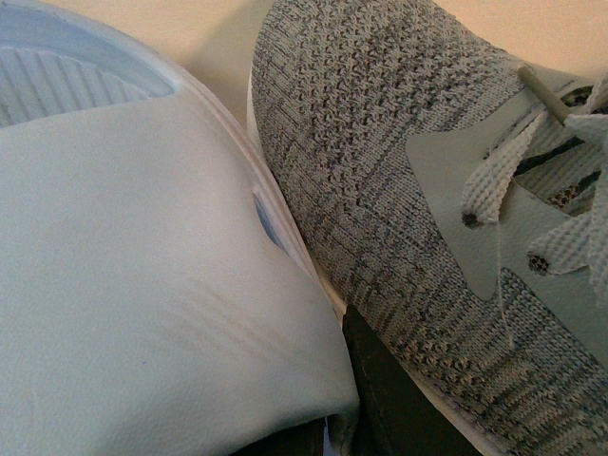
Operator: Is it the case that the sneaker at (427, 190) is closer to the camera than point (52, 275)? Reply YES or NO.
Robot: NO
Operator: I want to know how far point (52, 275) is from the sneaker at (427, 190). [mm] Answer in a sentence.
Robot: Between point (52, 275) and the sneaker at (427, 190), the distance is 73 mm.
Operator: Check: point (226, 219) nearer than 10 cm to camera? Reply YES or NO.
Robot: YES
